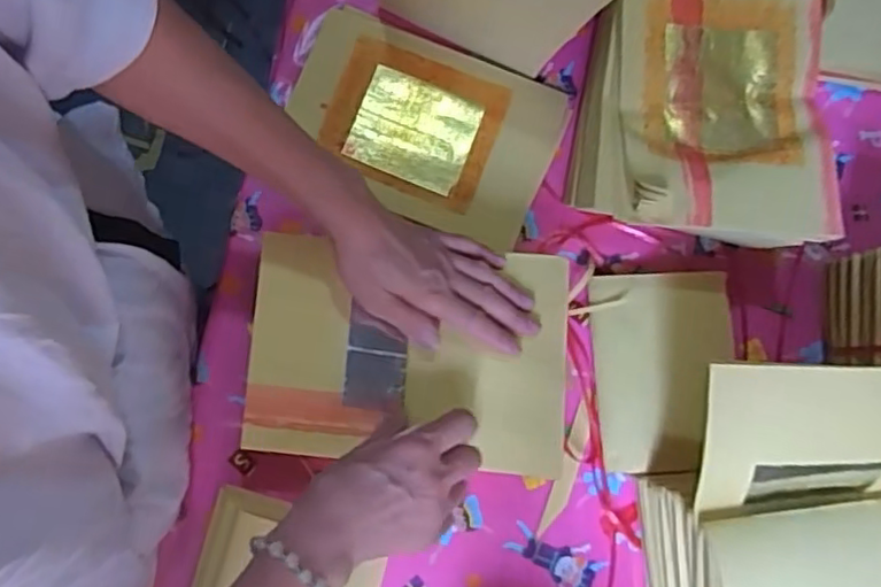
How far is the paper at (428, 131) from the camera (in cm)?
64.7
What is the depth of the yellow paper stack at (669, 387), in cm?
60.4
